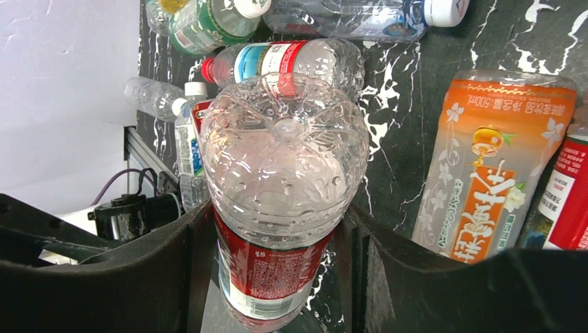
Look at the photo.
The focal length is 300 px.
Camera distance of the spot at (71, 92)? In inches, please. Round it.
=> About 26 inches.
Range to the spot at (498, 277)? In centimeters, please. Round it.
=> The depth is 4 centimeters.
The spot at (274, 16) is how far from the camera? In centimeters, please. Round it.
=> Roughly 28 centimeters from the viewpoint.
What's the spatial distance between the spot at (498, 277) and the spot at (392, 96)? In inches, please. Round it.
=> That's roughly 10 inches.
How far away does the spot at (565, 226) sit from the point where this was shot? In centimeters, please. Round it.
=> Roughly 15 centimeters from the viewpoint.
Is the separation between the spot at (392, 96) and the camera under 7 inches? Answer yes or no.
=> No
